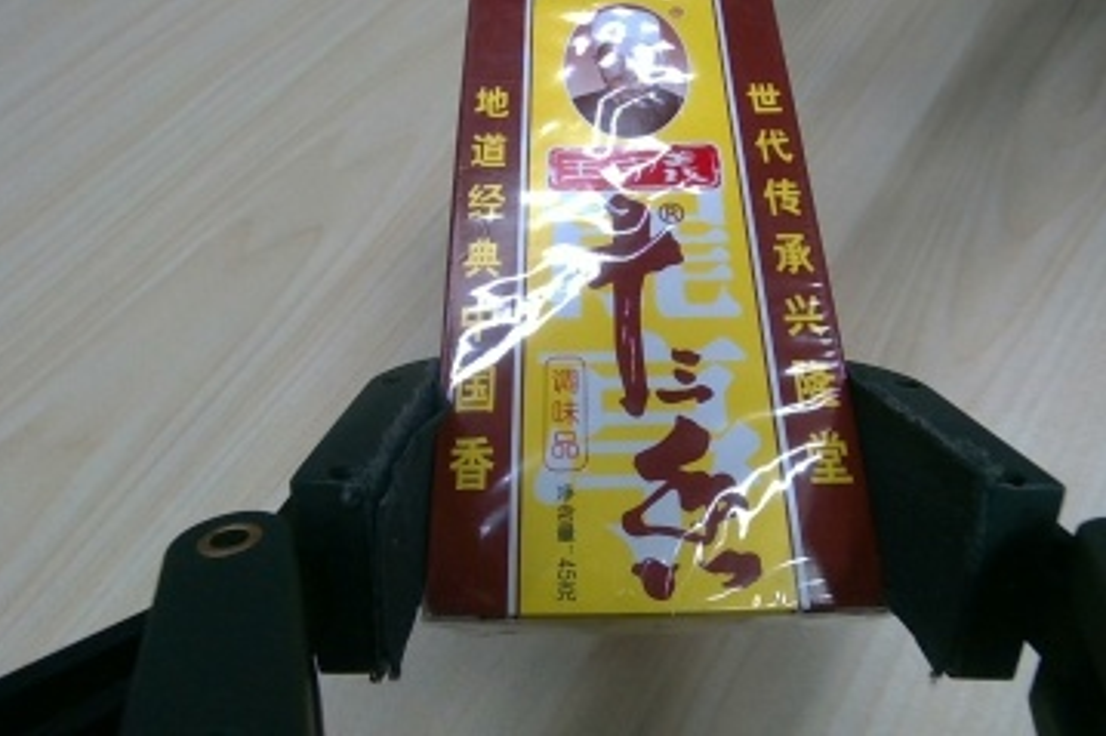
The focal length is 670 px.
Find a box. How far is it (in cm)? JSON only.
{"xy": [648, 478], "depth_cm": 7.8}
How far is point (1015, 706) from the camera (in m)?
0.12
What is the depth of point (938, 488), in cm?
7.0
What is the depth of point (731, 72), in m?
0.10
